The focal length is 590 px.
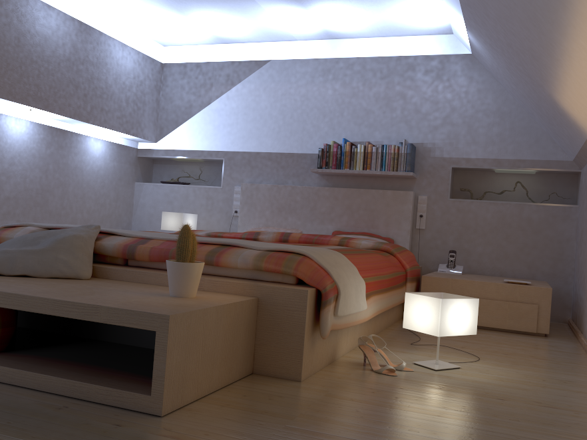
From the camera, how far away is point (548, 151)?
480 cm

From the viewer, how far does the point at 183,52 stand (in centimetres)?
607

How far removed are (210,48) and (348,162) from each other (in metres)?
1.96

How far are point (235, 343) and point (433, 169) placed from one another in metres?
3.38

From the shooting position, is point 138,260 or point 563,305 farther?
point 563,305

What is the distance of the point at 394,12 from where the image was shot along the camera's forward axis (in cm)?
472

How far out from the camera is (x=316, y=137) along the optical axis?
5.52m

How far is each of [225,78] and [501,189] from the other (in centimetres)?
285

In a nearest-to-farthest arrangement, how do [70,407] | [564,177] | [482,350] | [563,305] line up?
[70,407], [482,350], [563,305], [564,177]

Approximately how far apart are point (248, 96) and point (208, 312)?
4.10 meters

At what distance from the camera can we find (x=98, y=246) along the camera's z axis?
2.75 m

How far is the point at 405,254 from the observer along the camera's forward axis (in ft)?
13.7

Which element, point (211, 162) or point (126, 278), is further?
point (211, 162)

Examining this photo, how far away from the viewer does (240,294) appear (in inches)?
94.1

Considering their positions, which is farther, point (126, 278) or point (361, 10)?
point (361, 10)

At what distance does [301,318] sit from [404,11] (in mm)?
3259

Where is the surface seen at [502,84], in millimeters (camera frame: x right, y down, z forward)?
(1733, -1130, 4892)

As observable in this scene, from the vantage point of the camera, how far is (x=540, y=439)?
1803 mm

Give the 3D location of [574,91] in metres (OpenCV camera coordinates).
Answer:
(1.53, -0.70, 3.20)

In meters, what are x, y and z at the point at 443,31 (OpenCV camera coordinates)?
(1.29, -1.62, 5.07)

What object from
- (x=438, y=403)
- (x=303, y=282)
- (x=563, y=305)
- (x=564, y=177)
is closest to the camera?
(x=438, y=403)

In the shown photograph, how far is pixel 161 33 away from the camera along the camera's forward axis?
574cm

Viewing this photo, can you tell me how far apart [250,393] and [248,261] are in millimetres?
594
